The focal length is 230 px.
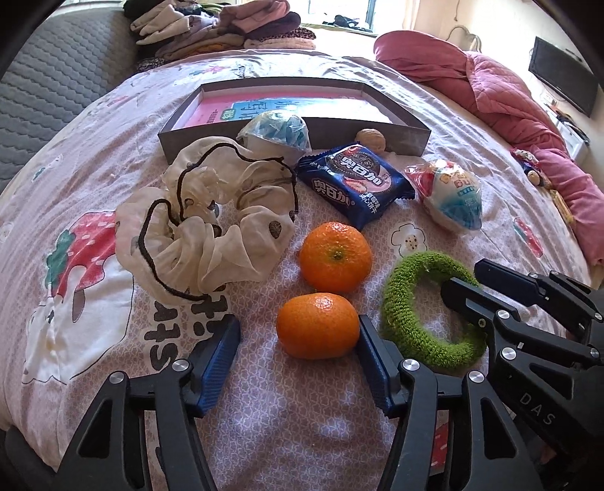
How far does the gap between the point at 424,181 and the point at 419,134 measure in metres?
0.11

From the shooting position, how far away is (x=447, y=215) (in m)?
0.14

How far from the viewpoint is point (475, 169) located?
23.9 centimetres

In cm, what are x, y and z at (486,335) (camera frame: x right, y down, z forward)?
(10.6, 4.3, 9.4)

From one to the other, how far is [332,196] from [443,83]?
881 millimetres

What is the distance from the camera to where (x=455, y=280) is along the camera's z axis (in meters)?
0.12

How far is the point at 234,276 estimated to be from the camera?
10.0 centimetres

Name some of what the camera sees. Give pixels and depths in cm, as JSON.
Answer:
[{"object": "blue biscuit packet", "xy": [355, 185], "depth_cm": 14.7}, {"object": "walnut", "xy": [371, 141], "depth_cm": 19.5}, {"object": "cream scrunchie", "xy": [211, 227], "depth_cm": 10.6}, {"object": "shallow grey box", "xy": [332, 130], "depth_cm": 20.5}]

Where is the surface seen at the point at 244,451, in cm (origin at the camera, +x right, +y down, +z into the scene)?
(-2.5, 8.8, 7.8)

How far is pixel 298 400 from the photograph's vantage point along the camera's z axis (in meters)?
0.09

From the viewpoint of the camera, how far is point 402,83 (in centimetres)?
47.3

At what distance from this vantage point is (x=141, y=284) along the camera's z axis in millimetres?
73

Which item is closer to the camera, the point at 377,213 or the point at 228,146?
the point at 228,146

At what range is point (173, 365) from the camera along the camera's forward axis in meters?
0.07

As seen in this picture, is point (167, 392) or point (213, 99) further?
point (213, 99)

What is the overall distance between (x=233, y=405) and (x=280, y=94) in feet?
1.36

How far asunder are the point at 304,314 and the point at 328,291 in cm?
2.8

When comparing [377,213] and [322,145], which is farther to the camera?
[322,145]
